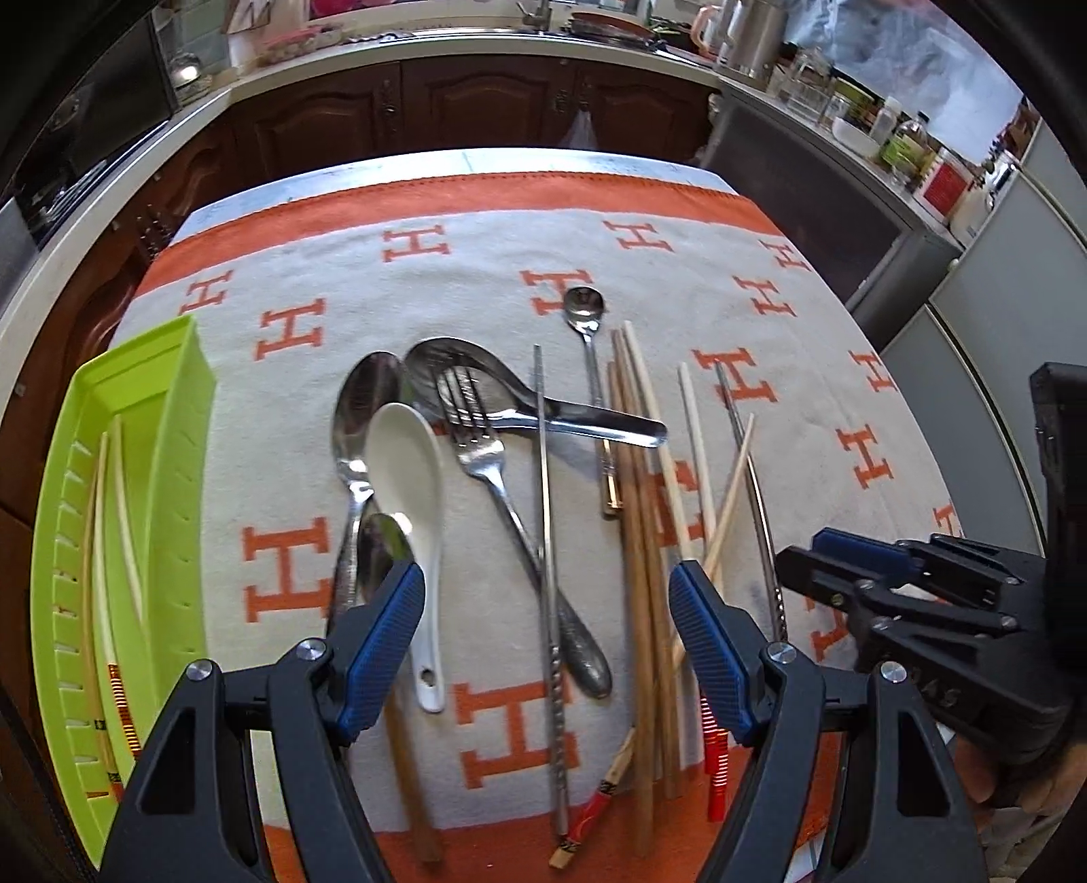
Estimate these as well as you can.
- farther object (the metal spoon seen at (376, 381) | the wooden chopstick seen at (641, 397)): wooden chopstick
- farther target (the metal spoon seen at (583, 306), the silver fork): metal spoon
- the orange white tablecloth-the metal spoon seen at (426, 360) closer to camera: metal spoon
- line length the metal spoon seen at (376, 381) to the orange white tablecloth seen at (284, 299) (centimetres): 13.0
